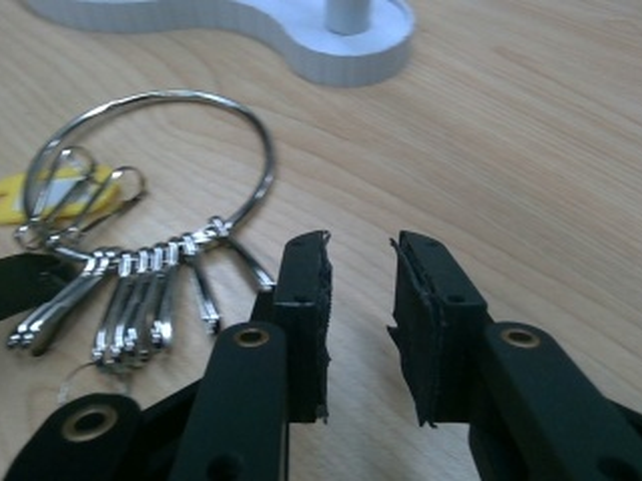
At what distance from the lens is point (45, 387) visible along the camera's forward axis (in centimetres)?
11.9

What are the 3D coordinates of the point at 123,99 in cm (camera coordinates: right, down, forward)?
(-8.3, -5.9, 18.3)

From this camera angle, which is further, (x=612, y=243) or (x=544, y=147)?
(x=544, y=147)

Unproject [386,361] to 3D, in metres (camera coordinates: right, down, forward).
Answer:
(0.018, 0.034, 0.122)

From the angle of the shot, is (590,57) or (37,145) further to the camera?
(590,57)

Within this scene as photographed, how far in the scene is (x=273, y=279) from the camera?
136 millimetres

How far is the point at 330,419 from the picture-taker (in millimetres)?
114

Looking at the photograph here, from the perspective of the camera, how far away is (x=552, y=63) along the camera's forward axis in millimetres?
195

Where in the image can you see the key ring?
[161, 181]

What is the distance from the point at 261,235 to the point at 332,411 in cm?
6.0

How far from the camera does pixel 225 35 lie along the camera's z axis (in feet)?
0.693

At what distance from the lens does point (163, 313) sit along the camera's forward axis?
124 millimetres

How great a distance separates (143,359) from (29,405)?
0.105 ft

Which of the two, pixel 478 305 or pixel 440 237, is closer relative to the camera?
pixel 478 305

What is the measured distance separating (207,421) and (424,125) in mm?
149

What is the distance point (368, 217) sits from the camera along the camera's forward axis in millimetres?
149

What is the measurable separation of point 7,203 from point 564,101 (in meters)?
0.218

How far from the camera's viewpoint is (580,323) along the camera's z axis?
0.418ft
